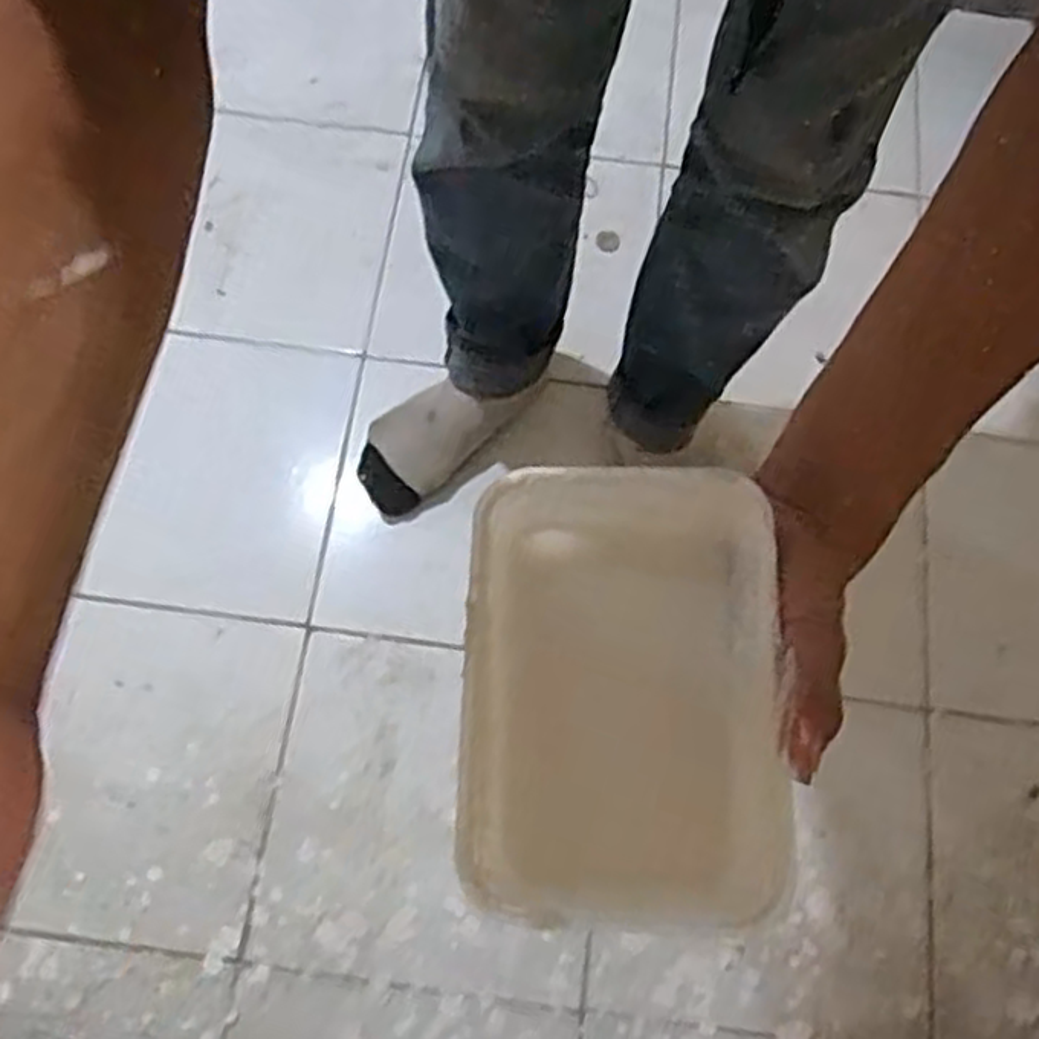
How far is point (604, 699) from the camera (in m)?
0.37
